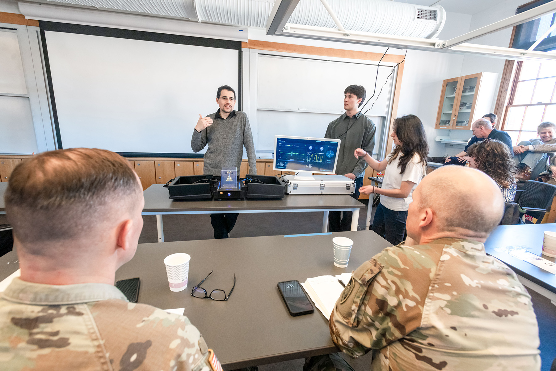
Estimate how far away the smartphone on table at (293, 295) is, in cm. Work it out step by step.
Endpoints: (288, 280), (303, 314)
Actual size ≈ 13.9 cm
Size in the image = sqrt((303 - 288)^2 + (314 - 280)^2) = 37 px
Focal length ≈ 260 px
Distance = focal length * actual size / size in the image = 260 * 13.9 / 37 = 97.7 cm
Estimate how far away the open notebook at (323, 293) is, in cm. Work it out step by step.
Endpoints: (301, 283), (346, 283)
Actual size ≈ 18.0 cm
Size in the image = 346 - 301 = 45 px
Distance = focal length * actual size / size in the image = 260 * 18.0 / 45 = 104.0 cm
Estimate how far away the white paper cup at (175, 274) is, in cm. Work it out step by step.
Endpoints: (177, 253), (176, 291)
Actual size ≈ 14.8 cm
Size in the image = sqrt((177 - 176)^2 + (291 - 253)^2) = 38 px
Distance = focal length * actual size / size in the image = 260 * 14.8 / 38 = 101.3 cm
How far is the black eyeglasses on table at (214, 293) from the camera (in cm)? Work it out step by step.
Endpoints: (200, 281), (227, 299)
Actual size ≈ 12.3 cm
Size in the image = sqrt((227 - 200)^2 + (299 - 281)^2) = 32 px
Distance = focal length * actual size / size in the image = 260 * 12.3 / 32 = 99.9 cm
